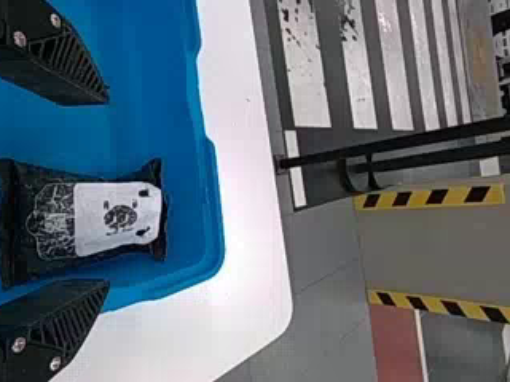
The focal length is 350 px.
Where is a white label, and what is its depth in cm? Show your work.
Location: (118, 207)
Edges: (75, 219), (160, 219)
Span in the image = 160 - 75 = 85 px
Actual span ~ 6.3 cm
Depth = focal length * actual span / span in the image = 350 * 6.3 / 85 = 25.9 cm
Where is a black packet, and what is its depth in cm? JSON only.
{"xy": [37, 250], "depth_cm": 24.2}
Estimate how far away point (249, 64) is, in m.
0.474
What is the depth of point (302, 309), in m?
1.762
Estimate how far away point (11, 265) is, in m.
0.240
